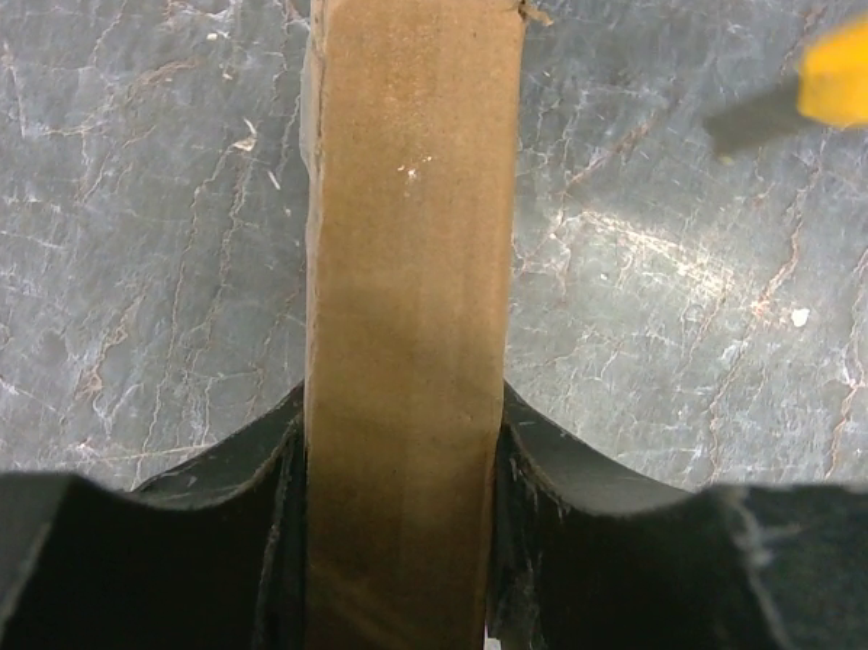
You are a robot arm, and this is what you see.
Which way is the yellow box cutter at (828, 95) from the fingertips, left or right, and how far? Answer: Right by 6.9 cm.
